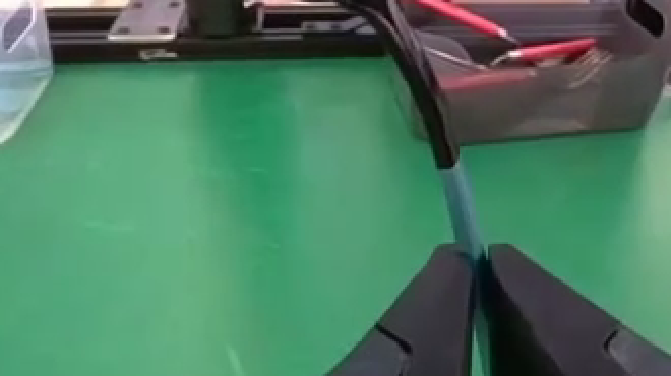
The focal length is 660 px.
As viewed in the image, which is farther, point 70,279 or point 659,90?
point 659,90

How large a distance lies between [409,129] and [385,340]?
38.7 centimetres

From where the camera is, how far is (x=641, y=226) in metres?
0.37

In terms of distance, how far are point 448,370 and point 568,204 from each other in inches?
13.53

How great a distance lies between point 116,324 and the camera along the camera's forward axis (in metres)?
0.32

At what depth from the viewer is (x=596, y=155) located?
16.70 inches

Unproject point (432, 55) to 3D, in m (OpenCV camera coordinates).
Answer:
(0.065, -0.088, 0.429)

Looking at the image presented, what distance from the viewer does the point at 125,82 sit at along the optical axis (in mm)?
513

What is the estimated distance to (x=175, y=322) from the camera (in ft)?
1.05

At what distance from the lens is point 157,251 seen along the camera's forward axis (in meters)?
0.36

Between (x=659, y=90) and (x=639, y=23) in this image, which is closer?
(x=659, y=90)

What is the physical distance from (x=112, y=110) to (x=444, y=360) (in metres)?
0.45

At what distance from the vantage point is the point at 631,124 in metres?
0.45

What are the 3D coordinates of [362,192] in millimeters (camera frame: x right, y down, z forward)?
(18, 2, 398)

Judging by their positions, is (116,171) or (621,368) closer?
(621,368)

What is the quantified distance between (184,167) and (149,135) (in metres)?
0.05

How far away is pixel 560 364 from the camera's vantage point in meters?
0.07

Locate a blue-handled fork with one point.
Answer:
[460,204]
